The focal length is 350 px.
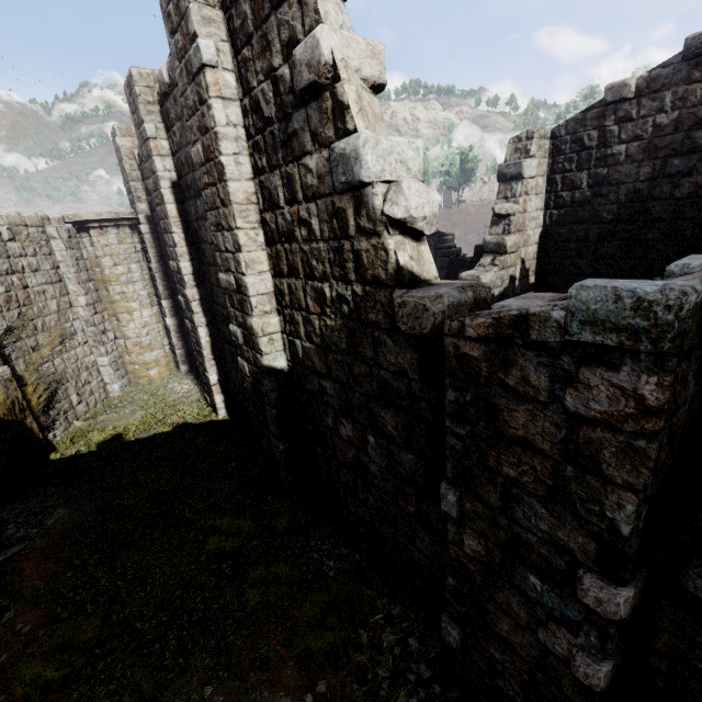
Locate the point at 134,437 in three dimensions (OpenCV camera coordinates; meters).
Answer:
(-6.11, 2.43, 9.91)

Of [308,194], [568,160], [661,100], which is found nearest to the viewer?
[308,194]

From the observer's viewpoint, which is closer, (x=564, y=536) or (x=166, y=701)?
(x=564, y=536)

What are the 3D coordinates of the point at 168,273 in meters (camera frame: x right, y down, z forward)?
(-6.54, -2.77, 12.58)

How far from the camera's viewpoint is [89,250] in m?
11.9

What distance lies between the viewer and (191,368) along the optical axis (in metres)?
14.1

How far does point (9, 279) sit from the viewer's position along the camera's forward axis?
923cm

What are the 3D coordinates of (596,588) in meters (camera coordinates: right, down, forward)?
(1.51, 1.46, 2.16)

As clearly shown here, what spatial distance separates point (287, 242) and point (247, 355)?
2.45 m

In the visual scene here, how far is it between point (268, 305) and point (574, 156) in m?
9.80

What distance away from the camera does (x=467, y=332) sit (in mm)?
2434

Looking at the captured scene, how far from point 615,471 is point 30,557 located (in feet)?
29.9

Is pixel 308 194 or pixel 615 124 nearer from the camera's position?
pixel 308 194

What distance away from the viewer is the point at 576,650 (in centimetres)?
238

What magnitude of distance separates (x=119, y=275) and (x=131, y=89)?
20.8ft

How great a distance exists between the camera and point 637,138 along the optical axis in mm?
8664

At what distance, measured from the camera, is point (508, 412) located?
2.35 metres

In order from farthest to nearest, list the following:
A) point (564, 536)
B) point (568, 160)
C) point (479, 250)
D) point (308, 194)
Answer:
point (479, 250)
point (568, 160)
point (308, 194)
point (564, 536)

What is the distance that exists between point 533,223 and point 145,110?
1049 centimetres

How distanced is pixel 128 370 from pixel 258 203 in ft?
36.8

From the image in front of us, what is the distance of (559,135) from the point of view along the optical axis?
32.6ft

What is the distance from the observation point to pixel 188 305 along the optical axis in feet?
30.6
